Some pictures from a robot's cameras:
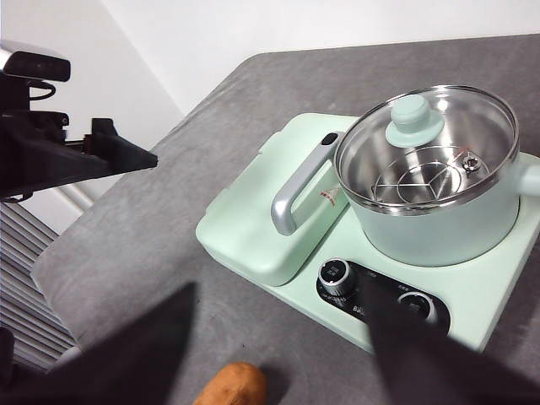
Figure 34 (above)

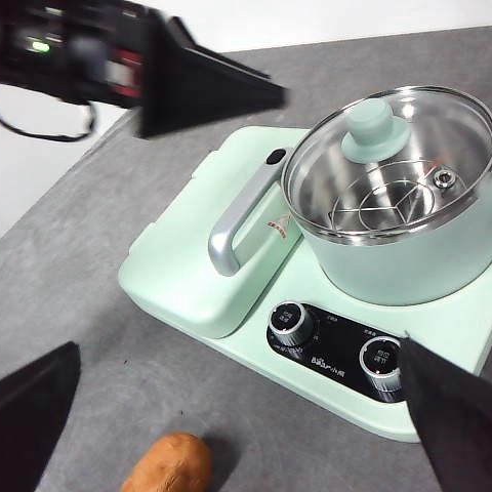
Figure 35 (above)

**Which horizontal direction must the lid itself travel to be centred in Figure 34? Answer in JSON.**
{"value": "left"}

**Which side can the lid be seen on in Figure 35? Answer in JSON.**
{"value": "right"}

